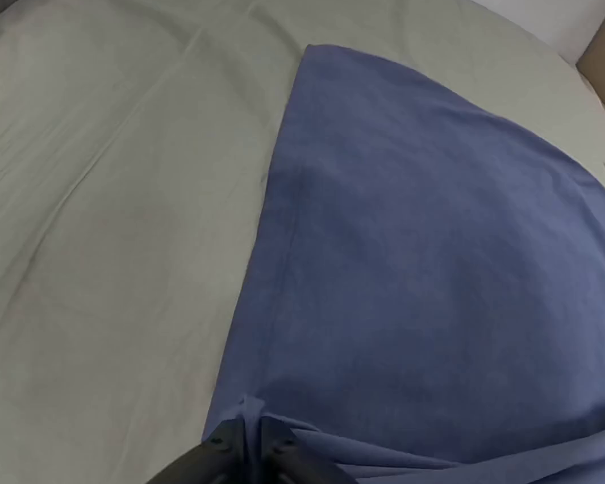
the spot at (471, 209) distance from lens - 20.3 centimetres
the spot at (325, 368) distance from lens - 13.5 centimetres
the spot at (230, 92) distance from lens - 21.9 centimetres
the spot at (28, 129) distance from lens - 17.8 centimetres
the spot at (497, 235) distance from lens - 19.8 centimetres
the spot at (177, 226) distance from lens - 15.8 centimetres
